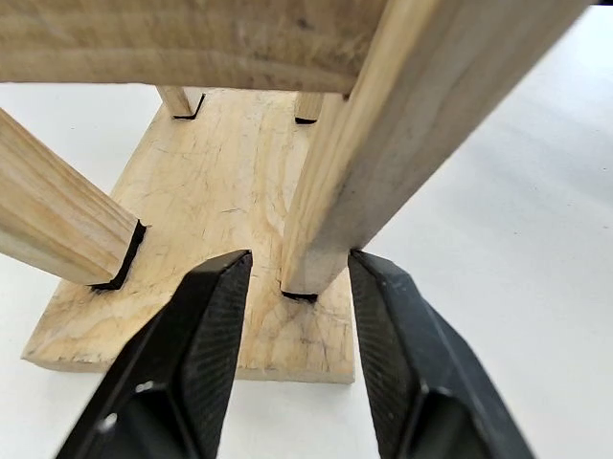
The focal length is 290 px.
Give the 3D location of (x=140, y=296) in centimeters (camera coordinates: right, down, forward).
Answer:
(-7.3, 2.3, 12.8)

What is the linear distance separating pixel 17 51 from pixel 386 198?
3.22 inches

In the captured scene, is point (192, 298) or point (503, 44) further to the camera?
point (192, 298)

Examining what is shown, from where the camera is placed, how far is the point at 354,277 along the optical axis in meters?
0.08

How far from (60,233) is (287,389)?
10.9 cm

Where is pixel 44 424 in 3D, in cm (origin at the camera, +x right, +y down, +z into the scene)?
(-10.9, 7.5, 11.9)

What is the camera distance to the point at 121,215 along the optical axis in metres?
0.14

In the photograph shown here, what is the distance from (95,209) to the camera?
123 millimetres

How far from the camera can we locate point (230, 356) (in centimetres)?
7.5

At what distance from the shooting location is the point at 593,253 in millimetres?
174

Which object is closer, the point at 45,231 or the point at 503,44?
the point at 503,44

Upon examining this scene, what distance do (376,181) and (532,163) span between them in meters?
0.23

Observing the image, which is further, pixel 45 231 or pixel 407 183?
pixel 45 231

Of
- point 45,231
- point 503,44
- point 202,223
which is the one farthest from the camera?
point 202,223

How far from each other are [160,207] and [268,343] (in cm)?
9.8

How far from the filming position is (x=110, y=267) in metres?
0.13

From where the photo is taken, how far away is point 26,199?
0.10 metres

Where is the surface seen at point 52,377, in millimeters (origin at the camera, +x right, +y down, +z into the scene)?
(-114, 59, 129)

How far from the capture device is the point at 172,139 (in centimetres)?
20.0

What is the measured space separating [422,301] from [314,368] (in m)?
0.07

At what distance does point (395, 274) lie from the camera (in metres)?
0.07

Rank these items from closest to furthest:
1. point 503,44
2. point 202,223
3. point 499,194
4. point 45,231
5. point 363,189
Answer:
point 503,44 < point 363,189 < point 45,231 < point 202,223 < point 499,194

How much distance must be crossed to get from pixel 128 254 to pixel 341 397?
117 millimetres
